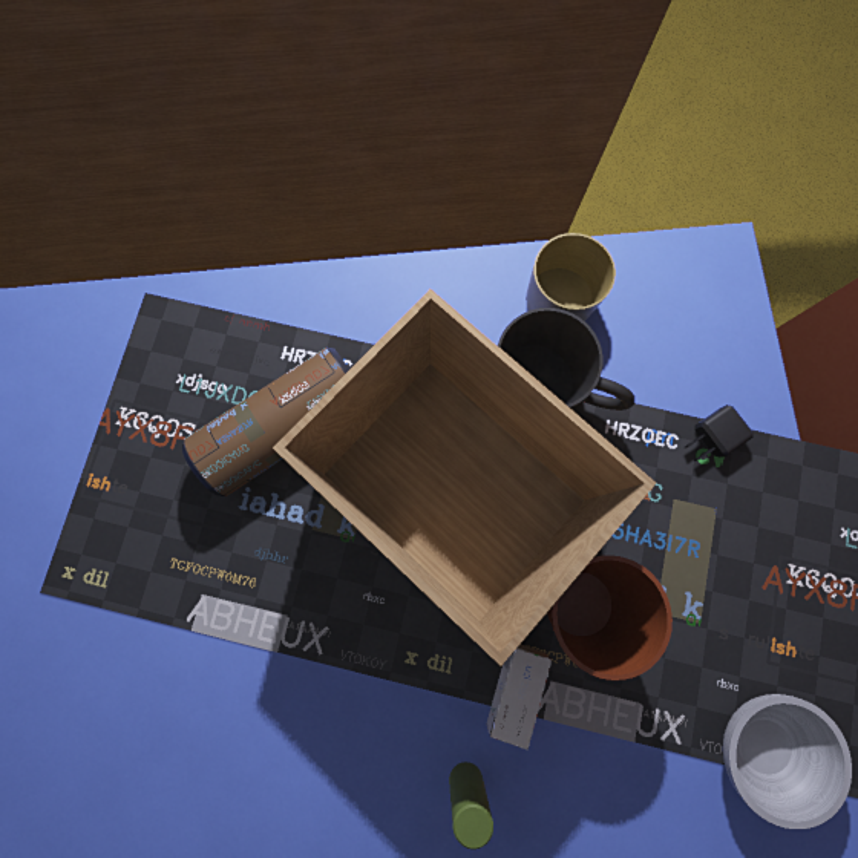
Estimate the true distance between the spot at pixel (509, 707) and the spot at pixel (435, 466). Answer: 180mm
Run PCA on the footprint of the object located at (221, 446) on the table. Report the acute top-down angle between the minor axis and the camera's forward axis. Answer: 35°
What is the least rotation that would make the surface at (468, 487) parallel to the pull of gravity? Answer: 90°
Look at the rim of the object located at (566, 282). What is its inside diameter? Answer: 59mm
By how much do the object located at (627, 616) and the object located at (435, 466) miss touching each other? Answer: 6mm
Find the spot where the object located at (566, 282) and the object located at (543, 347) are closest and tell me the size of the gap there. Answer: 9mm
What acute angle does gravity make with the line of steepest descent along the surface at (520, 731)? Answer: 90°
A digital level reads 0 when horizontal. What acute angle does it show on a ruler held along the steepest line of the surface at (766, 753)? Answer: 0°
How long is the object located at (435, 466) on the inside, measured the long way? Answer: 164mm
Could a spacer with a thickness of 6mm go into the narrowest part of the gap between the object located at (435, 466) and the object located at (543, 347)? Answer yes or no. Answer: no
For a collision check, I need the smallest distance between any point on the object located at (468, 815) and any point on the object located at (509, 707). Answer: 28mm
